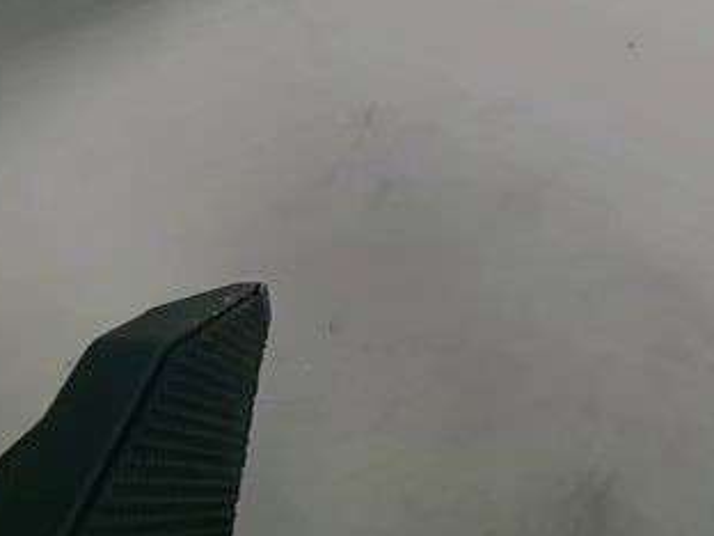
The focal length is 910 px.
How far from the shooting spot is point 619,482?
0.151 metres

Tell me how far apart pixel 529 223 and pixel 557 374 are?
3.8 cm

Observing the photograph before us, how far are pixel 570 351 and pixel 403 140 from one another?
0.069 metres

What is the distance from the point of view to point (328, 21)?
0.246 meters

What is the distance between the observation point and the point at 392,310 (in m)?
0.181

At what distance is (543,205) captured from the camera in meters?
0.194

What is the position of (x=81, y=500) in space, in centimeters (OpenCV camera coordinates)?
(-1.8, 1.6, 6.5)

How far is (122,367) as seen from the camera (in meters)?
0.078

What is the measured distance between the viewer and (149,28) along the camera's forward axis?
0.254m

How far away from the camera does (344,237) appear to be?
195 millimetres

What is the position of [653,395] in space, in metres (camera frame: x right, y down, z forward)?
(0.054, 0.023, 0.161)

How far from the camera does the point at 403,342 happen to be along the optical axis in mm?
175

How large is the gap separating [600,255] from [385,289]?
45 mm

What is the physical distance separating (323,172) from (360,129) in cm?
1.6

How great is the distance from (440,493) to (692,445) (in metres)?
0.045

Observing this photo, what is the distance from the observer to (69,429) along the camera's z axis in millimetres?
71

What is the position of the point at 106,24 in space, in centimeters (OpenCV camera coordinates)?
(-6.9, -6.8, 25.7)

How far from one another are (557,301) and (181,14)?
0.464 ft
